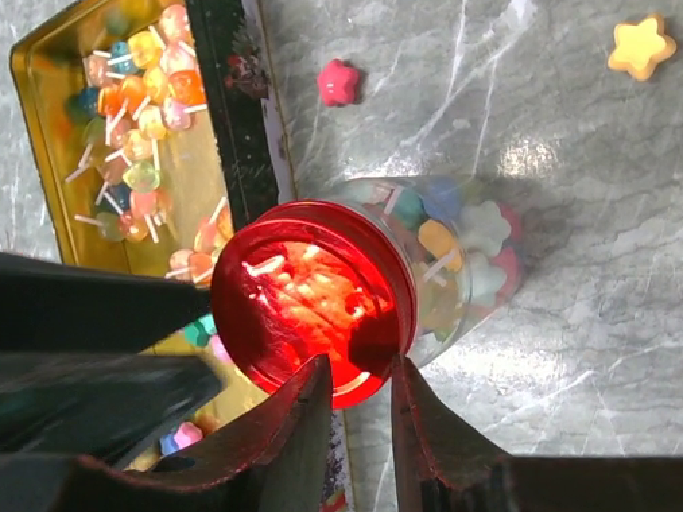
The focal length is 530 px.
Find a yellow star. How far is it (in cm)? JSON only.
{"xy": [644, 46], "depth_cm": 20.1}
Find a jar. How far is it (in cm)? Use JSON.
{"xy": [384, 268], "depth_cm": 14.4}
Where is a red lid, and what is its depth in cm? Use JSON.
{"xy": [309, 282], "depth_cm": 15.2}
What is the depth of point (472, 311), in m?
0.212
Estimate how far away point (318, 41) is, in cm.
28.6
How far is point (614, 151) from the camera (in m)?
0.226
